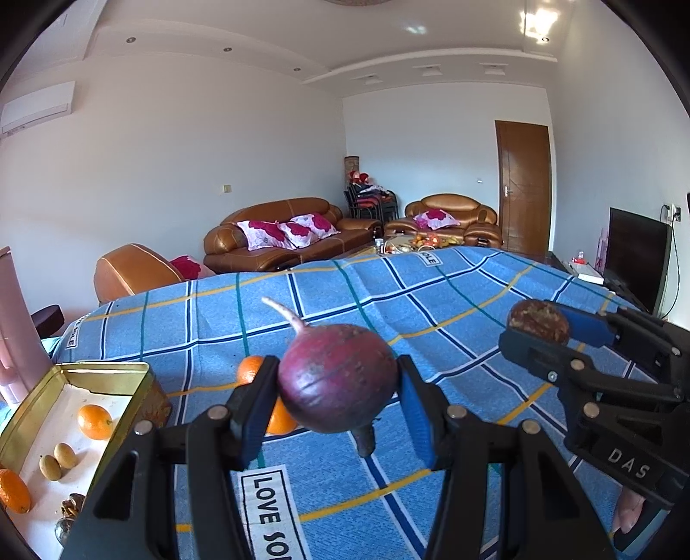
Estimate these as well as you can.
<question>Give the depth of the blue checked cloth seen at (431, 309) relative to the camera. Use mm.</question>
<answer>342 mm</answer>
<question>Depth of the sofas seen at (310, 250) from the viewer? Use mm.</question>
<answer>2464 mm</answer>
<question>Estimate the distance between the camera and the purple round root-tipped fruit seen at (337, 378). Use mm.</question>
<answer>90 mm</answer>
